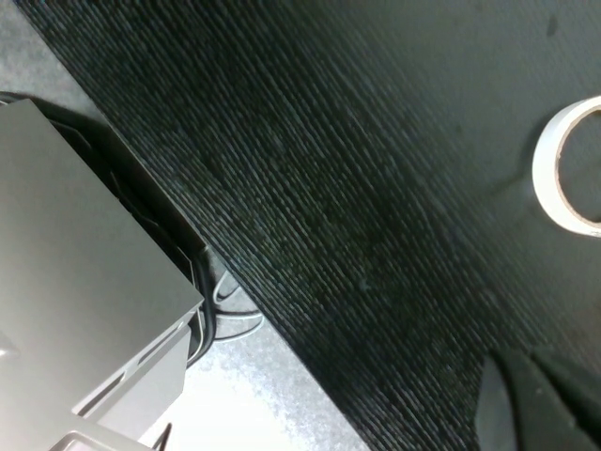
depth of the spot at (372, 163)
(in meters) About 0.377 m from the camera.
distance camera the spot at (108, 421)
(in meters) The spot at (108, 421) sits about 0.744 m away.
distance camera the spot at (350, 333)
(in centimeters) Estimated at 38.9 cm.
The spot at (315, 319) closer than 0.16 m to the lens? No
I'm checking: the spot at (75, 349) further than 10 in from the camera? Yes
